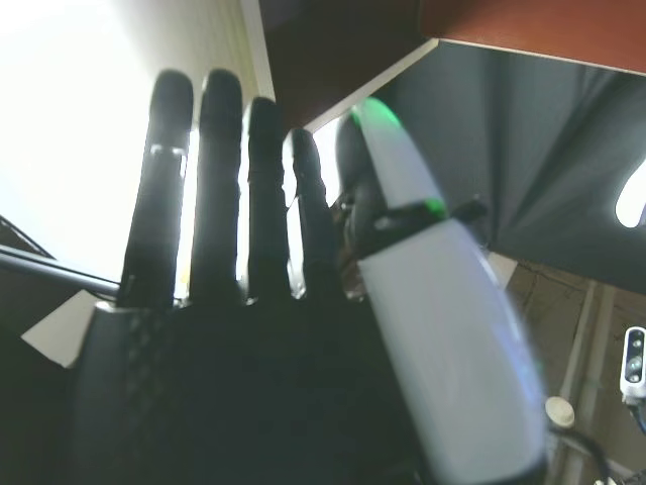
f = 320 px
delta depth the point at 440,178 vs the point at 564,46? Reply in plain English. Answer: 0.589 m, approximately.
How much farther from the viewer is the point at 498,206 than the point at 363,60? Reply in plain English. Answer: The point at 498,206 is 0.553 m farther back.
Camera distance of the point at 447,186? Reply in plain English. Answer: 0.887 m.
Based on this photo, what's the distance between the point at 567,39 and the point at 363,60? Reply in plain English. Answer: I'd say 0.196 m.
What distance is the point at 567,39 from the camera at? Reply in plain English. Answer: Somewhere near 0.289 m.
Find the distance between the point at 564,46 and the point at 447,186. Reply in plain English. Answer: approx 0.604 m
